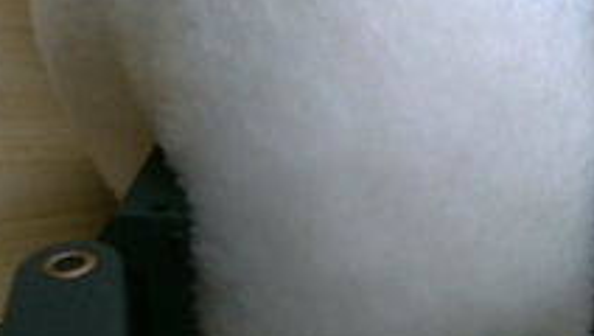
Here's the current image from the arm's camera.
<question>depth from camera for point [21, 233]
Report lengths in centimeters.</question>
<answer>14.6cm</answer>
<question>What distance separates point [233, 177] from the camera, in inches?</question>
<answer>3.0in</answer>
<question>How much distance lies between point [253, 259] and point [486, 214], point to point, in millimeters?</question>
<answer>29mm</answer>
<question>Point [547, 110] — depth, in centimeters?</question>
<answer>7.5cm</answer>
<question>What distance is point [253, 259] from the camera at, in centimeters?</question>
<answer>7.7cm</answer>
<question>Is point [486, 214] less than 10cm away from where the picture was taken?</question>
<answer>Yes</answer>
